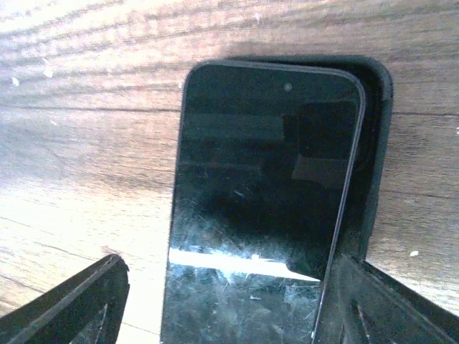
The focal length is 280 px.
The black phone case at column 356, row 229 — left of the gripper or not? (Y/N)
N
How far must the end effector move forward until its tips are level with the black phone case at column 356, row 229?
0.6 inches
